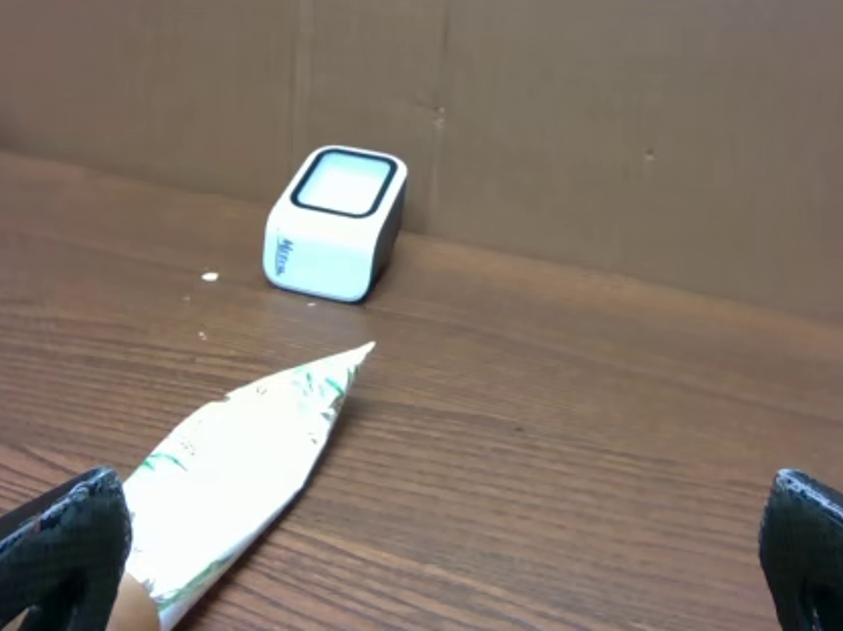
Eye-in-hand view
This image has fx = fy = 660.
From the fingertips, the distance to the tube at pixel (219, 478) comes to 23 cm.
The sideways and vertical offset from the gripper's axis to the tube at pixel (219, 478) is 10 cm to the left and 14 cm down.
